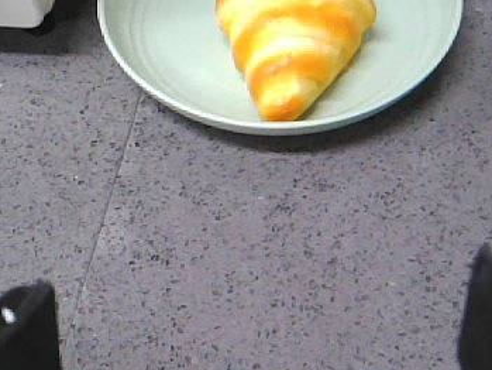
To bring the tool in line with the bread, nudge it right.
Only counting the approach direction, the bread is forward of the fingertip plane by 24.5 cm.
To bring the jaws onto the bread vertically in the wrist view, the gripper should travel 1.1 cm up.
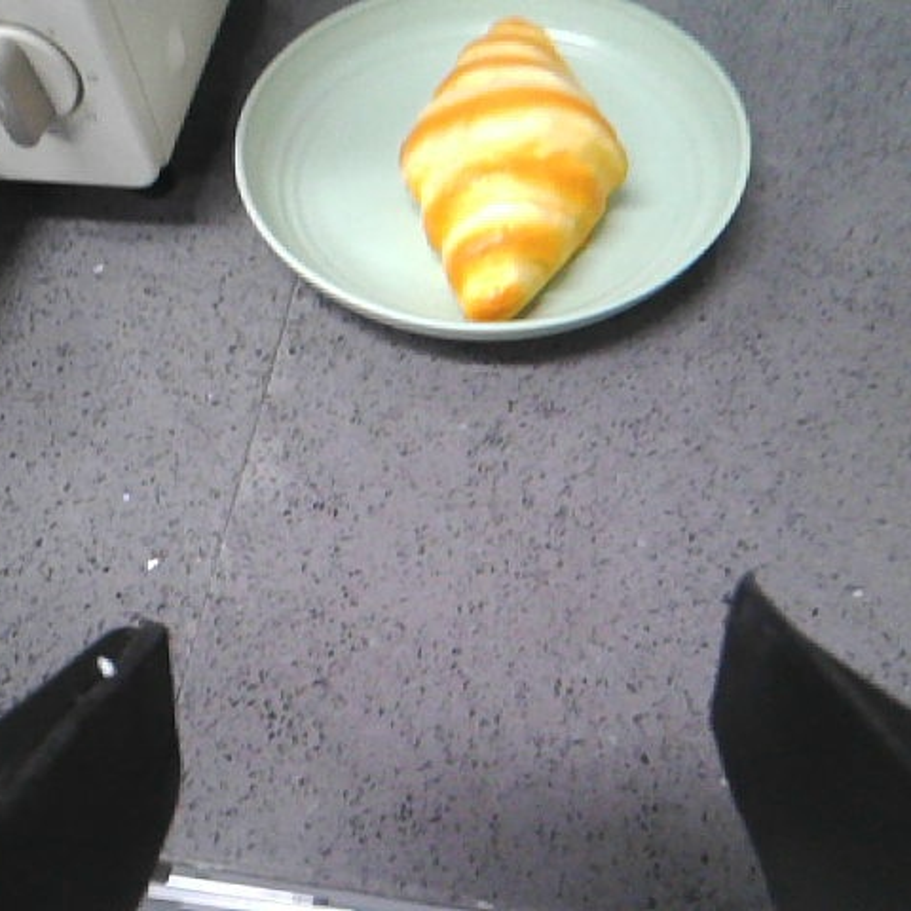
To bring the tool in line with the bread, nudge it right.
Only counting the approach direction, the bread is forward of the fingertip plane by 24.1 cm.
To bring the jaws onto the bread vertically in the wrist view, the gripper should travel 4.5 cm up.
